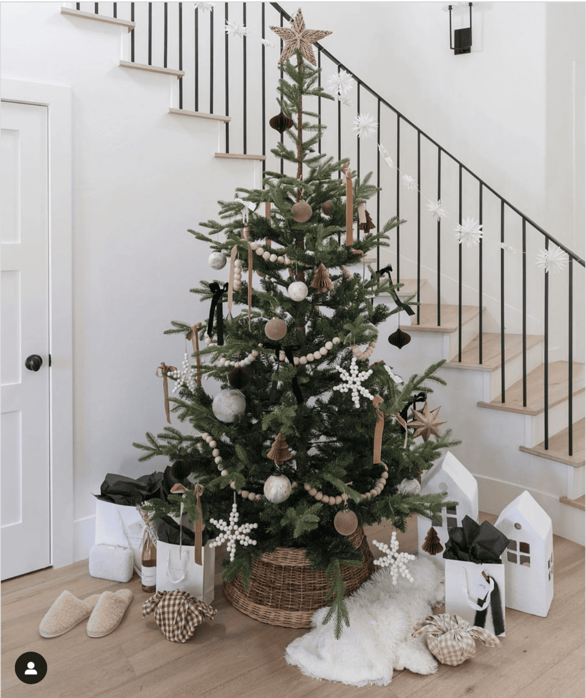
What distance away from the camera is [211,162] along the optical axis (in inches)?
106

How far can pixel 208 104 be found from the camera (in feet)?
12.4

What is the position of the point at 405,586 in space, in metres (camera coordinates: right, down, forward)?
(0.42, 0.89, 2.11)

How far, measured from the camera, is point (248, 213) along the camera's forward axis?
1.99 m

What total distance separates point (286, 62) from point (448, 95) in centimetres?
257

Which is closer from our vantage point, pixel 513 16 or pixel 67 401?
pixel 67 401

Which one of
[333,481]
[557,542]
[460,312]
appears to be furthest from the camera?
[460,312]

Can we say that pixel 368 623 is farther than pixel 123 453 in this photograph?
No

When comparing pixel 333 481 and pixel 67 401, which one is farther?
pixel 67 401

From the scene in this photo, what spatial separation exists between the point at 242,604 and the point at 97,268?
1484 millimetres

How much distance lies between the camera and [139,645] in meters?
1.87

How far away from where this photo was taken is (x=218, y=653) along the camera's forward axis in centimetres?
183

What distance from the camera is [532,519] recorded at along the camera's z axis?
2.03 metres

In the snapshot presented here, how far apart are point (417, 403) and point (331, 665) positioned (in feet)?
5.46

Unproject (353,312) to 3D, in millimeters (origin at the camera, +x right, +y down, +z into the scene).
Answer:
(203, -122, 1894)

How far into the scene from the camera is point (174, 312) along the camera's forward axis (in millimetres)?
2666

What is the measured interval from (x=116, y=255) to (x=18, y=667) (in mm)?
1577

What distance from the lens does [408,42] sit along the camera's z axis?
4.23 m

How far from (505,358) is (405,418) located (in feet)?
3.91

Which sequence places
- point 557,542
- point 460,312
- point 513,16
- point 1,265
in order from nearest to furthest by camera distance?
point 1,265 < point 557,542 < point 460,312 < point 513,16

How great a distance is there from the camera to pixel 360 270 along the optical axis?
3.43 metres

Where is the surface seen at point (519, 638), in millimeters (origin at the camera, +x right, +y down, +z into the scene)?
(771, 984, 1913)

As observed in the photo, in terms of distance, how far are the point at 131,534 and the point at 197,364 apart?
0.76 m
